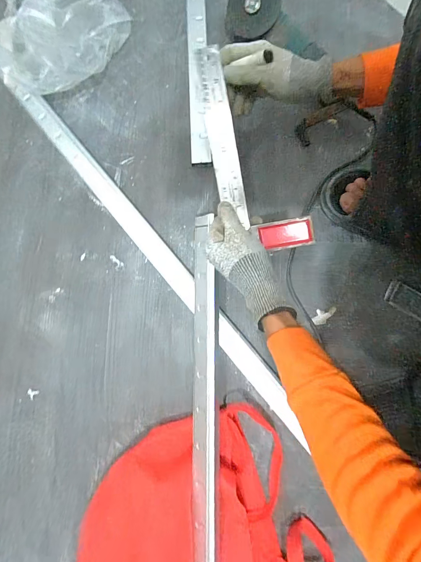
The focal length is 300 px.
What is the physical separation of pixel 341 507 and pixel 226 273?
0.820ft

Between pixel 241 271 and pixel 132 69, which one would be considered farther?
pixel 132 69

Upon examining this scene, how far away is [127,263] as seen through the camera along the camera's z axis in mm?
563

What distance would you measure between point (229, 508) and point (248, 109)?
0.615m

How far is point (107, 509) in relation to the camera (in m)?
0.526

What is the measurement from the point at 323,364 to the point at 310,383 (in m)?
0.028

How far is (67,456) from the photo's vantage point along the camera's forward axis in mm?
572

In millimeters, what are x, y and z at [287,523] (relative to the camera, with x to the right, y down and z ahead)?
(127, 368, 544)

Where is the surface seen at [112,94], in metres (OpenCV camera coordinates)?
(-0.194, -0.378, 0.558)

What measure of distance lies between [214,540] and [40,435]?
1.045ft

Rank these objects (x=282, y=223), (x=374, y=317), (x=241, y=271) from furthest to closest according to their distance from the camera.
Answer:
(x=374, y=317) → (x=282, y=223) → (x=241, y=271)

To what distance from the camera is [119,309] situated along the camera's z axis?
0.566 m

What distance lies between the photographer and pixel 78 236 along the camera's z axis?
57.0cm

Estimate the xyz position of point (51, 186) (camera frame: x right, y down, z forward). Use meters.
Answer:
(-0.297, -0.187, 0.570)

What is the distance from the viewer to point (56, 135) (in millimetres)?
556

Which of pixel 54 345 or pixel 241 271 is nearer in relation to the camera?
pixel 241 271

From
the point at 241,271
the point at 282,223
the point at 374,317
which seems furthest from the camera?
the point at 374,317

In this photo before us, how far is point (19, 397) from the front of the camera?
58.0 centimetres

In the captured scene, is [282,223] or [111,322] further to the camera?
[111,322]

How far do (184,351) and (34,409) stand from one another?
269mm

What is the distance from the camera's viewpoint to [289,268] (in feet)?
1.785

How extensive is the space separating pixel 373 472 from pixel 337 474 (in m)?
0.030

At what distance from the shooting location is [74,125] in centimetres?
56.1
